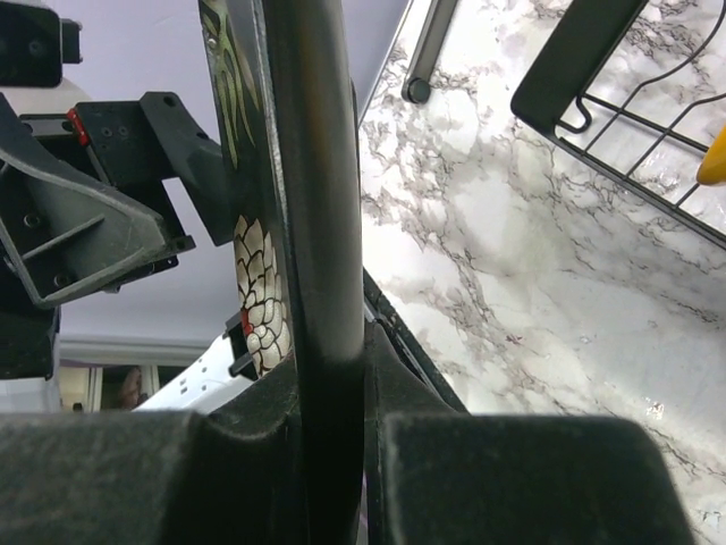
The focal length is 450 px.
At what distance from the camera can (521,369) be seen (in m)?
0.34

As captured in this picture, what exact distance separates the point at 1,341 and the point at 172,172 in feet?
0.56

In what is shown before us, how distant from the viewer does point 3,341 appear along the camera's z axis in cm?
29.9

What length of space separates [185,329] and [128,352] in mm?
92

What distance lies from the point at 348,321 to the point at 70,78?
56.2 centimetres

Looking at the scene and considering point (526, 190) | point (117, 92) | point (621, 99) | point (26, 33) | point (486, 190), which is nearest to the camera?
point (26, 33)

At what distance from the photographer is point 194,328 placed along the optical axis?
0.75 m

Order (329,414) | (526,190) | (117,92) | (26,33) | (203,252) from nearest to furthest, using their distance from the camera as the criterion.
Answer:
1. (329,414)
2. (26,33)
3. (526,190)
4. (117,92)
5. (203,252)

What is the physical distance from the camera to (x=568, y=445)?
32mm

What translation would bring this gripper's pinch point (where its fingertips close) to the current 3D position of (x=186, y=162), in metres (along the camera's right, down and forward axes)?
(-0.097, -0.084, 0.105)

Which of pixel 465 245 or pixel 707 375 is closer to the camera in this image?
pixel 707 375

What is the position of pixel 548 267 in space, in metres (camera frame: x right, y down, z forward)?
(0.136, -0.006, 0.331)

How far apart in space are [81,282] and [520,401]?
0.29 m

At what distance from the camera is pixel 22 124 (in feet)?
0.66

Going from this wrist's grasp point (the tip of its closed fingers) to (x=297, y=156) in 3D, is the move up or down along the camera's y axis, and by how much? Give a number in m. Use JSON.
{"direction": "up", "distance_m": 0.039}

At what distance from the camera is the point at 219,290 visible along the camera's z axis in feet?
2.38

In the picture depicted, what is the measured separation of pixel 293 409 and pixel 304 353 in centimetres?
1.0

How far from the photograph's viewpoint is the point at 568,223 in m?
0.32

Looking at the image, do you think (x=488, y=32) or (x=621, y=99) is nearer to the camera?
(x=621, y=99)

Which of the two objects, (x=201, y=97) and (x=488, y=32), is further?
(x=201, y=97)

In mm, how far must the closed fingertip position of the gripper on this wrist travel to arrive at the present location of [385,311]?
355

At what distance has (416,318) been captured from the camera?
446 millimetres

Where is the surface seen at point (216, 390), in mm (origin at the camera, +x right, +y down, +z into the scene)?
(-143, 110, 424)

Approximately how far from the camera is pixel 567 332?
0.31 m

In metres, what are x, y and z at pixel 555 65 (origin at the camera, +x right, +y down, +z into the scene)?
(0.117, -0.130, 0.273)

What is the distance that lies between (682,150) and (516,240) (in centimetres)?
12.5

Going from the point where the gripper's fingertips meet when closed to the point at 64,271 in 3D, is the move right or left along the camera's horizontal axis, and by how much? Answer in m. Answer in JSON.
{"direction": "left", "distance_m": 0.135}
